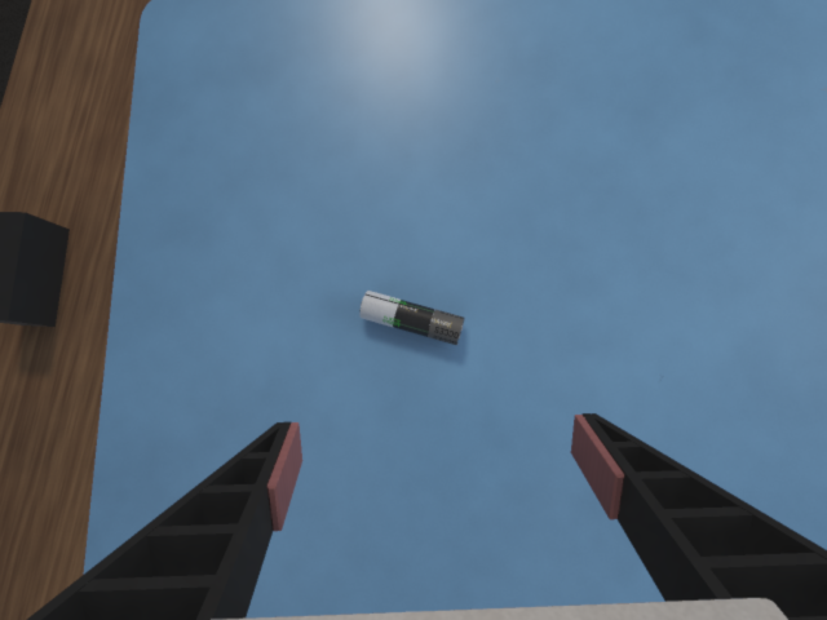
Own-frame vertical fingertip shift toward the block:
up
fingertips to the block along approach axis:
13.2 centimetres
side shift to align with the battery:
left: 0.4 centimetres
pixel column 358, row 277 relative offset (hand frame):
left: 3.1 centimetres, up: 1.4 centimetres and forward: 12.8 centimetres
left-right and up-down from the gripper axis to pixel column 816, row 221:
right: 19.2 centimetres and up: 4.4 centimetres
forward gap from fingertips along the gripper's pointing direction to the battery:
10.2 centimetres
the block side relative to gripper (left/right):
left
